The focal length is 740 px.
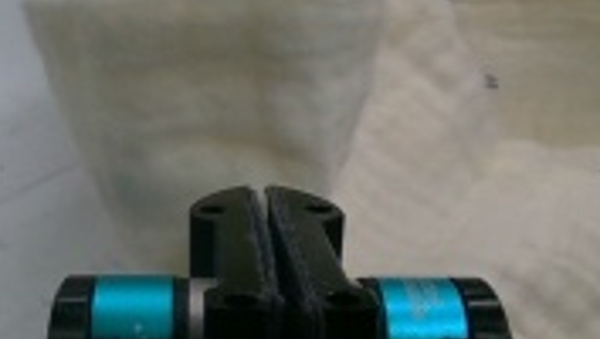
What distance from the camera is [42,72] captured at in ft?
0.706

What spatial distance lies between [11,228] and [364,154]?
85 mm

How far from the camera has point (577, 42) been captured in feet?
0.689

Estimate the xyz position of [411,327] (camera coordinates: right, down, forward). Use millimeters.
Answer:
(12, 17, 82)

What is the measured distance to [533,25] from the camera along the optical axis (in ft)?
0.687

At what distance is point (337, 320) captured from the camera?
0.077m

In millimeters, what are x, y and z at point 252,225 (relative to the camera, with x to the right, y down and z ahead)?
(-7, 8, 98)

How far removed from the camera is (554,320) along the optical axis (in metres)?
0.145

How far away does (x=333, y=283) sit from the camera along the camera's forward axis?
0.269 feet

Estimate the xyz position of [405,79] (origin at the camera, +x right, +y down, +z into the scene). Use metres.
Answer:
(0.023, -0.020, 0.174)

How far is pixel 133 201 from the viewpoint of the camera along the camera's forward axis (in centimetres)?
15.0

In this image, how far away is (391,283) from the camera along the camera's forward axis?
0.085 m

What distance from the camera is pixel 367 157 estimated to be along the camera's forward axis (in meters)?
0.165
